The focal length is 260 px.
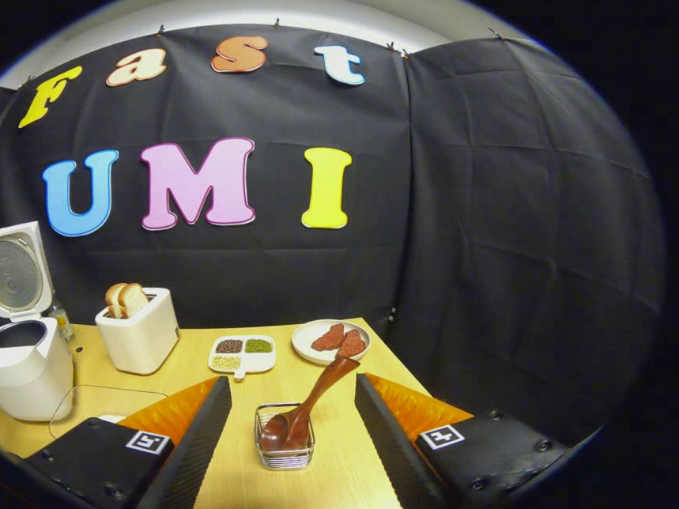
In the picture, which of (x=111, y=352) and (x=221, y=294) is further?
(x=221, y=294)

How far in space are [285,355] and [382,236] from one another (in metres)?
0.635

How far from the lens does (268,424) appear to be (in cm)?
26.0

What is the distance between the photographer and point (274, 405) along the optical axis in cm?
30.0

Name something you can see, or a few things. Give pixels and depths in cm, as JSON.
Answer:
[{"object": "chopstick holder", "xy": [283, 448], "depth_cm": 21.9}, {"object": "counter", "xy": [193, 356], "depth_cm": 49.0}]

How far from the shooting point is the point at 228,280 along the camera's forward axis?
0.754 meters

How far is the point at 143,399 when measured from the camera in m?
0.303

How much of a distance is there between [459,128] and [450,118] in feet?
0.237

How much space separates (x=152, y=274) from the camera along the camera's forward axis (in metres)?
0.635

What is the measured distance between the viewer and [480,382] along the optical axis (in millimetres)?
713

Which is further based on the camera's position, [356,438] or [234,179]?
[234,179]

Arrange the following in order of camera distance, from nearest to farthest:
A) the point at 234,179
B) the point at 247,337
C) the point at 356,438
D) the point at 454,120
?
the point at 356,438
the point at 247,337
the point at 234,179
the point at 454,120

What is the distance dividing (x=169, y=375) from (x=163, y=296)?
0.221 m

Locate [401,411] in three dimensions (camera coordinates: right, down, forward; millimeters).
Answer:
(33, 80, 94)

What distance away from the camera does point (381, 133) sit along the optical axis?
922mm

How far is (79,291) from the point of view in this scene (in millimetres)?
499

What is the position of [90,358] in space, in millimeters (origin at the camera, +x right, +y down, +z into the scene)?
(-614, 298, 352)

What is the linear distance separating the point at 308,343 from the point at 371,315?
0.483m
